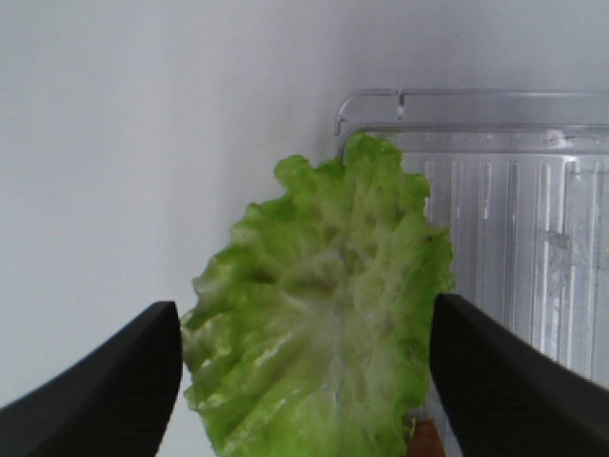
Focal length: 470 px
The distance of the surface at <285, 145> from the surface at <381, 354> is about 4 inches.
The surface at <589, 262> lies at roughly 8 inches from the camera.
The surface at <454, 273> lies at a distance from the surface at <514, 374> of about 5 inches.
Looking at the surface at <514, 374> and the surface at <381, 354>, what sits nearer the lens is the surface at <514, 374>.
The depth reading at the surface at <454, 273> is 8 inches.
